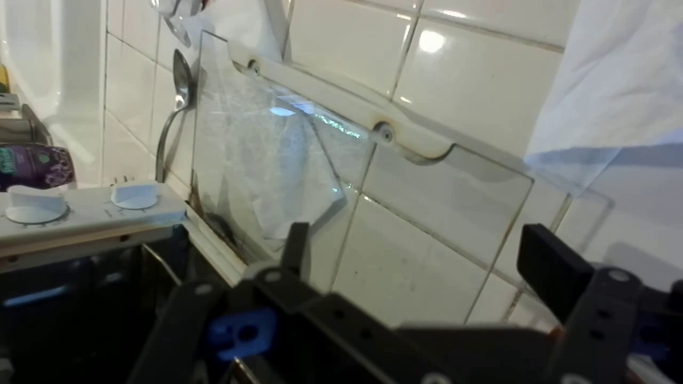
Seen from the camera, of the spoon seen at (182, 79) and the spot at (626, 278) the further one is the spoon seen at (182, 79).
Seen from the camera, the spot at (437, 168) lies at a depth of 9 inches.
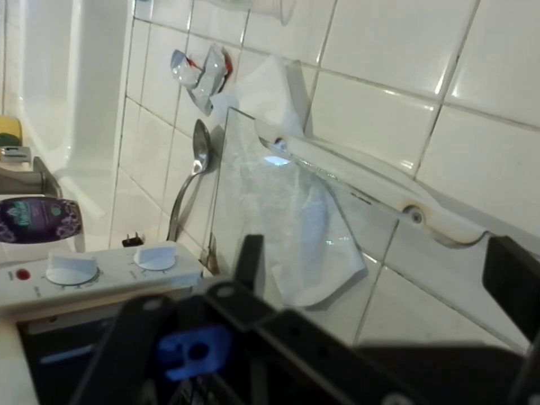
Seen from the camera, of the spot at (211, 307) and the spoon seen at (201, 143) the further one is the spoon seen at (201, 143).
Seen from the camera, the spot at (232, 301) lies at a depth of 4 inches.
